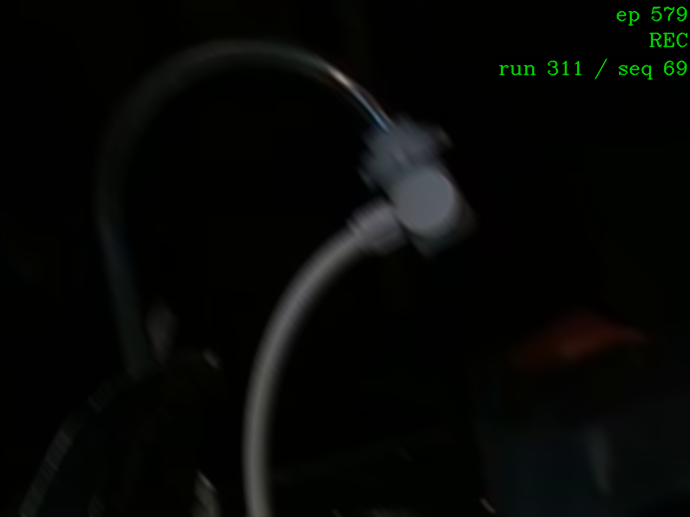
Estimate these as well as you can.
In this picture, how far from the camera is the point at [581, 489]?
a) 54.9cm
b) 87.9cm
a)
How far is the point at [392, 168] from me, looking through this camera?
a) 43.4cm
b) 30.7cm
a)
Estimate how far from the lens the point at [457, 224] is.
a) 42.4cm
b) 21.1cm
a)
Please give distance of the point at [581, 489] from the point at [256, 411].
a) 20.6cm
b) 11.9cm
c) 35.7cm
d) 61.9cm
a)
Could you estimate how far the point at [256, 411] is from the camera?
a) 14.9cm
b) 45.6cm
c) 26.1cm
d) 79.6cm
b)
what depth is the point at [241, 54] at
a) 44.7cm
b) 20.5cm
a)
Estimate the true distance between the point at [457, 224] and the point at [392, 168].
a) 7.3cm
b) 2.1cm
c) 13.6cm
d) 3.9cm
d)
